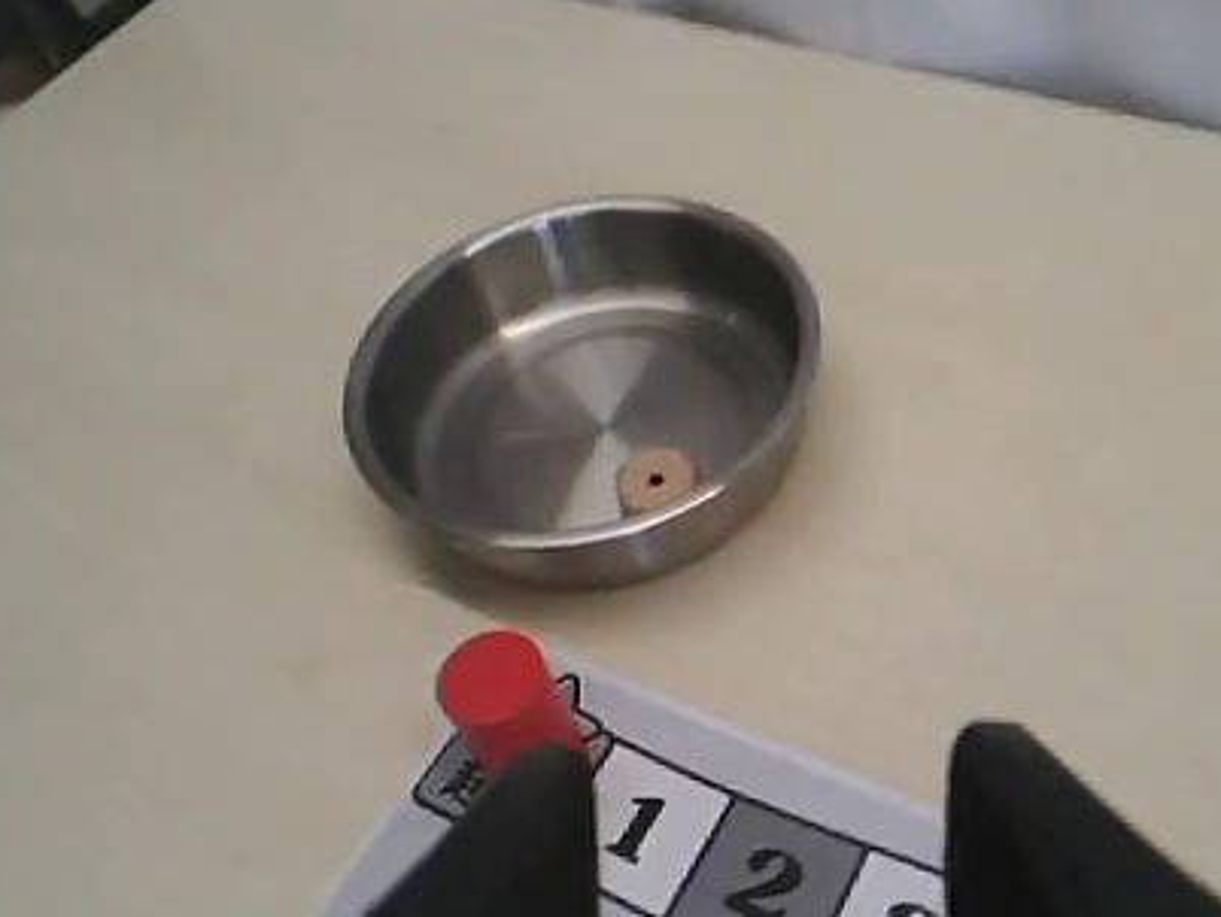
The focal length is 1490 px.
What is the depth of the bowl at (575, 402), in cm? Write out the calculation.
Actual size ≈ 17.0 cm
Edges: (344, 391), (809, 391)
Size in pixels = 809 - 344 = 465 px
Distance from the camera = focal length · actual size / size in pixels = 1490 · 17.0 / 465 = 54.5 cm
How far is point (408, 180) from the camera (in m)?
0.710
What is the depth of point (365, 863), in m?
0.481
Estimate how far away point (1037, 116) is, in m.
0.668
